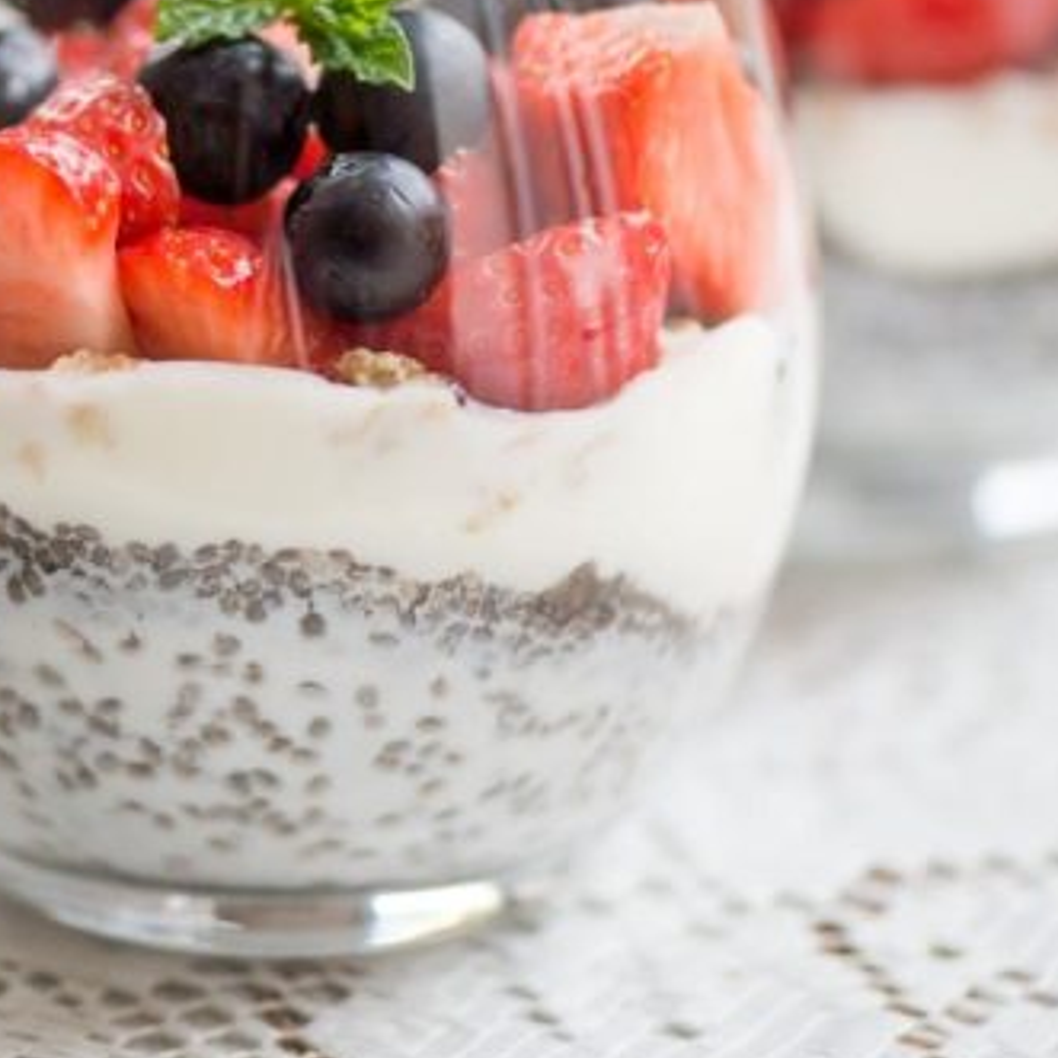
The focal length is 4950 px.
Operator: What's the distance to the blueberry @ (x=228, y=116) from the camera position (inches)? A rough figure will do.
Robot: Roughly 16 inches.
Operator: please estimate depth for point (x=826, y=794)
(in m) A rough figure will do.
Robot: Roughly 0.48 meters.
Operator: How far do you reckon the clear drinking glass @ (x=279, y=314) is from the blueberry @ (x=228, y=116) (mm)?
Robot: Roughly 17 millimeters.
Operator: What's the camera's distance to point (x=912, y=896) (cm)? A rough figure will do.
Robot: Roughly 46 centimeters.
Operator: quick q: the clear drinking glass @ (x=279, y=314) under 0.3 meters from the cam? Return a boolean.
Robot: False
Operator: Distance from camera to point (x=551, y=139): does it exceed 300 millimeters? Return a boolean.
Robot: True
